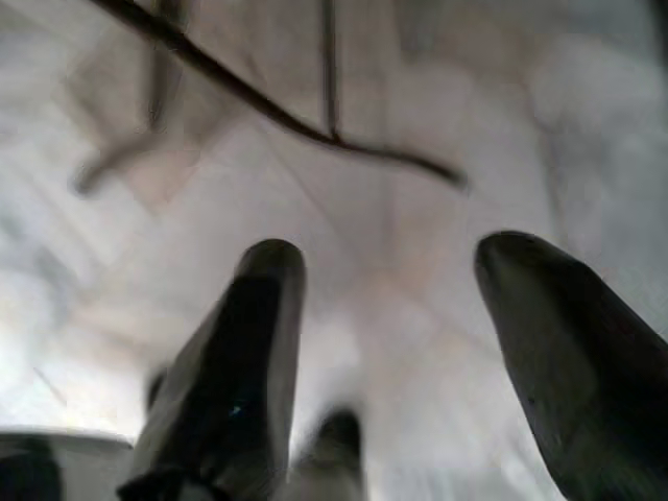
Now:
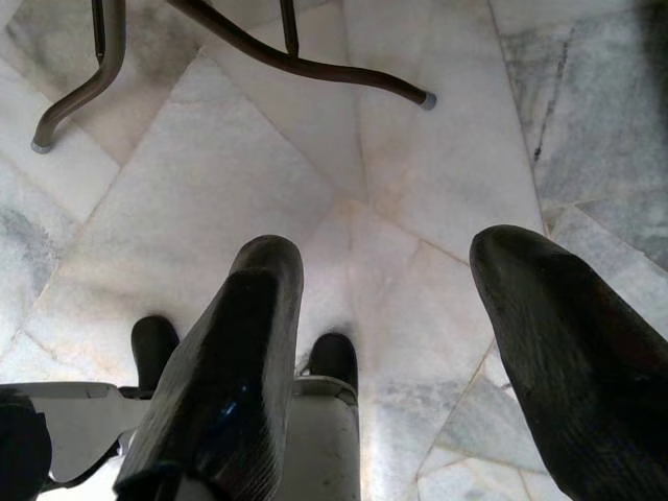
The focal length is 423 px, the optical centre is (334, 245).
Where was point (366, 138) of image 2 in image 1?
[396, 212]
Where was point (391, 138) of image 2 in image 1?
[421, 215]
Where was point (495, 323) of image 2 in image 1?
on the gripper
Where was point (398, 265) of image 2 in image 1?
[417, 345]
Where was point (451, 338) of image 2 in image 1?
[467, 429]
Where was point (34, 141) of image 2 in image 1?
[78, 186]
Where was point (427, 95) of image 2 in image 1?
[459, 177]
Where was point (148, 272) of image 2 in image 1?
[166, 325]
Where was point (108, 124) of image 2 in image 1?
[146, 176]
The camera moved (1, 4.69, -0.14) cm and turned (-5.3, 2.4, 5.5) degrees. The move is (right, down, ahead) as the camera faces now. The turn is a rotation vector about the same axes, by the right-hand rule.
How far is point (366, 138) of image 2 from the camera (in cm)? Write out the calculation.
Same point in image 1: (396, 212)
Lens distortion: small
With the camera's turn undone = (396, 212) rotated by (5.3, -2.4, -5.5) degrees = (373, 168)
Parallax in y = 168 - 138 = 30 px
Pixels from centre = 168 - 245 = -77 px
Depth = (focal length * move down - pixels from centre * move ahead) / parallax = (423 * 4.69 - (-77) * (-0.14)) / 30 = (1983.87 - 10.78) / 30 = 1973.09 / 30 = 65.8 cm
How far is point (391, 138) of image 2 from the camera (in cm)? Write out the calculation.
Same point in image 1: (421, 215)
Lens distortion: small
With the camera's turn undone = (421, 215) rotated by (5.3, -2.4, -5.5) degrees = (398, 168)
Parallax in y = 168 - 138 = 30 px
Pixels from centre = 168 - 245 = -77 px
Depth = (focal length * move down - pixels from centre * move ahead) / parallax = (423 * 4.69 - (-77) * (-0.14)) / 30 = (1983.87 - 10.78) / 30 = 1973.09 / 30 = 65.8 cm
